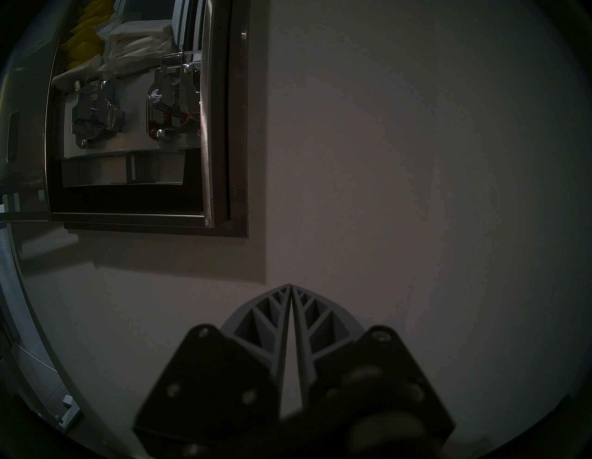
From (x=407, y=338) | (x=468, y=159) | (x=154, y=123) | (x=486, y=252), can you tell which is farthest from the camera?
(x=407, y=338)

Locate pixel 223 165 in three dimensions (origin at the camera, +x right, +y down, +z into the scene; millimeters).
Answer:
(-86, -78, 279)

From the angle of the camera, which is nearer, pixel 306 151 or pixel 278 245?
pixel 306 151

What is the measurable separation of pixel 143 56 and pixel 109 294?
1.260 feet

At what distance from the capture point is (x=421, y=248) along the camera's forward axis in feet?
0.999

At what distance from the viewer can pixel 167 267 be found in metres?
0.337

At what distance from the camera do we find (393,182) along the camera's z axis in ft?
0.944

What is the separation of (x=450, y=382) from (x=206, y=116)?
580 mm

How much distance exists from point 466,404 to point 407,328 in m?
0.290

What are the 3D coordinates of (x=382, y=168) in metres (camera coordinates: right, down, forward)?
(0.117, -0.077, 0.285)

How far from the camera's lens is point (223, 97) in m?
0.260

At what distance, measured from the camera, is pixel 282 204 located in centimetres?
30.4

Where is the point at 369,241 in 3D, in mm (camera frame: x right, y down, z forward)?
(107, 19, 308)

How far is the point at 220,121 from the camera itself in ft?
0.848

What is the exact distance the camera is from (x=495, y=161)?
268 mm

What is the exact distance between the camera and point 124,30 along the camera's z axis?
0.208 metres

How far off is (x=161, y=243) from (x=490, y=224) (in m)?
0.489

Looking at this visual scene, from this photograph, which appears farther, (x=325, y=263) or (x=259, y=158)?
(x=325, y=263)

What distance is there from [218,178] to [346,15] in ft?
0.874

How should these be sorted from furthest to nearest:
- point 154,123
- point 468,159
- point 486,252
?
point 486,252
point 468,159
point 154,123

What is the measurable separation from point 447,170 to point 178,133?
1.121ft

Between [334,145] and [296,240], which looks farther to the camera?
[296,240]

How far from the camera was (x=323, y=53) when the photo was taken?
10.09 inches
